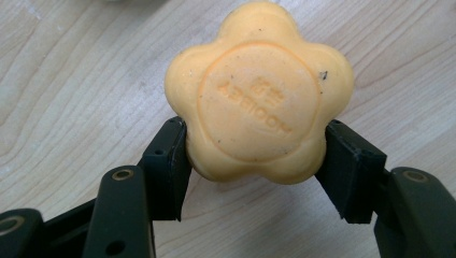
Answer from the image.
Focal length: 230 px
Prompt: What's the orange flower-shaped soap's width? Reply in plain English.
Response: Approximately 5.6cm.

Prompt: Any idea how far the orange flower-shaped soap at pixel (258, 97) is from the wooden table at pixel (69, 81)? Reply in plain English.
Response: It comes to 11.7cm.

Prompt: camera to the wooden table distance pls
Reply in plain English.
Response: Estimated at 12.9cm.

